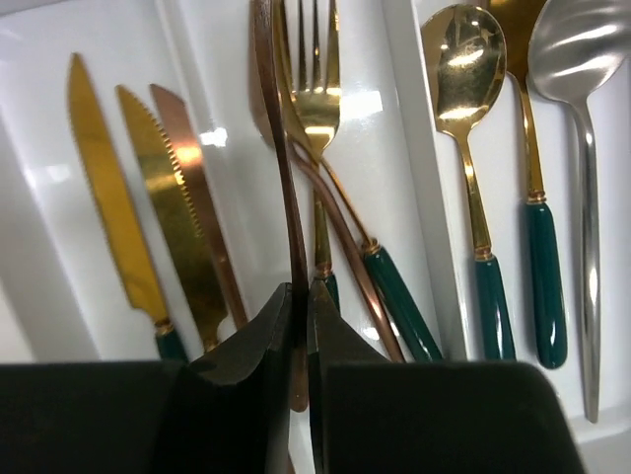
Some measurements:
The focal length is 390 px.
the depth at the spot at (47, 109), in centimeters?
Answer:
Looks like 15.1 centimeters.
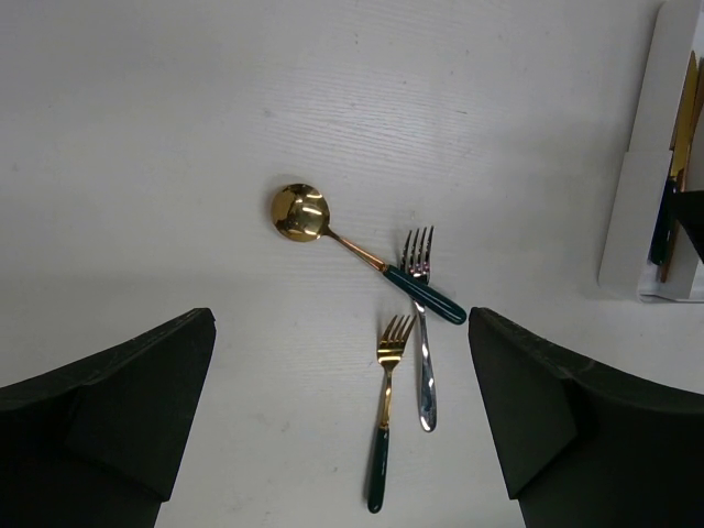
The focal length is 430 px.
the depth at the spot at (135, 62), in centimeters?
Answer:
Looks like 26.1 centimeters.
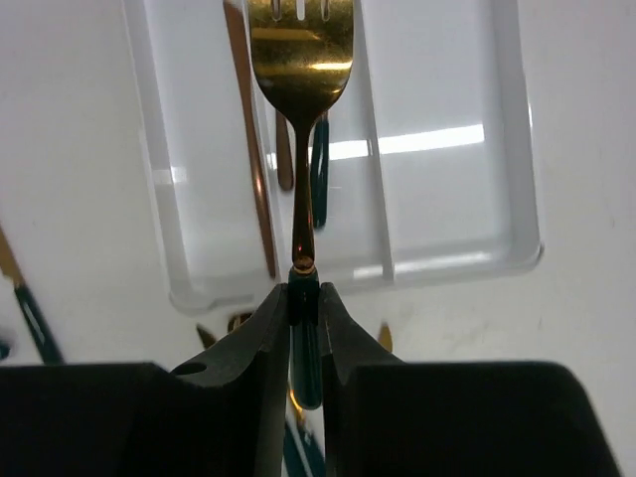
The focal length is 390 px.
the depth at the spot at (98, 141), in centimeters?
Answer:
Looks like 30.8 centimeters.
